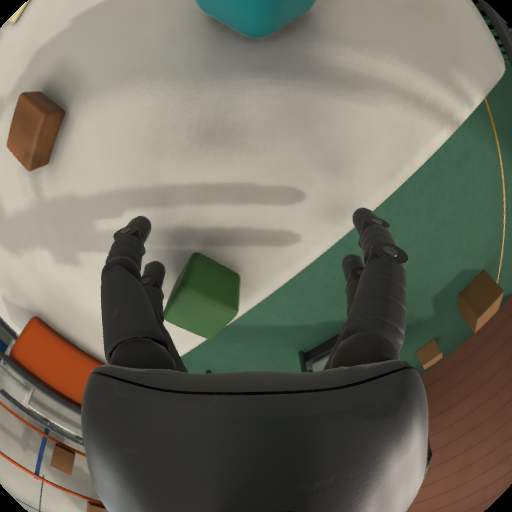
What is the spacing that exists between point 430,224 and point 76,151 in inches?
66.37

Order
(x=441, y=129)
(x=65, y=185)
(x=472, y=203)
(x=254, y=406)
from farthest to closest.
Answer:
(x=472, y=203)
(x=65, y=185)
(x=441, y=129)
(x=254, y=406)

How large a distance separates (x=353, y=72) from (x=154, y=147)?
0.514 feet

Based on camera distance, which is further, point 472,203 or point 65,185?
point 472,203

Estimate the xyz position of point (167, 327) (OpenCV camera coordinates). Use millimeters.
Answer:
(-113, 91, 237)

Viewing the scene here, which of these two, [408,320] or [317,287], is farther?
[408,320]

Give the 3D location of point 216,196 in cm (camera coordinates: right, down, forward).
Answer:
(-3.0, -4.5, 14.9)

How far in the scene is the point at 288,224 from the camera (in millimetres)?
164

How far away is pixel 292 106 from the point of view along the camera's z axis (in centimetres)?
11.3

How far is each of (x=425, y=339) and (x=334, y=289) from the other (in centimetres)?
212.6

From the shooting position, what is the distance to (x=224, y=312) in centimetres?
14.7

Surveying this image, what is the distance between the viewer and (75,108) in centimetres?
9.3

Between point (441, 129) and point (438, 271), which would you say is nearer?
point (441, 129)

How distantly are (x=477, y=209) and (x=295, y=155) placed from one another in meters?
2.04

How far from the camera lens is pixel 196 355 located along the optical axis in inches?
71.60

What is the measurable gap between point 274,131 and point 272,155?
0.02 m

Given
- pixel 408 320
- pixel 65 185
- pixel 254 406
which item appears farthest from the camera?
pixel 408 320

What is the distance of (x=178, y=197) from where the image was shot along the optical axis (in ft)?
0.49

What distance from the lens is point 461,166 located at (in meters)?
0.82

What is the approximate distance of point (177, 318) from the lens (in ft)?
0.49

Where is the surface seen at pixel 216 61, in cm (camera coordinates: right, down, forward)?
(-2.6, -13.0, 9.3)

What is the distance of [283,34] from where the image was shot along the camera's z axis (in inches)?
3.19

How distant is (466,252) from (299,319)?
1751 millimetres
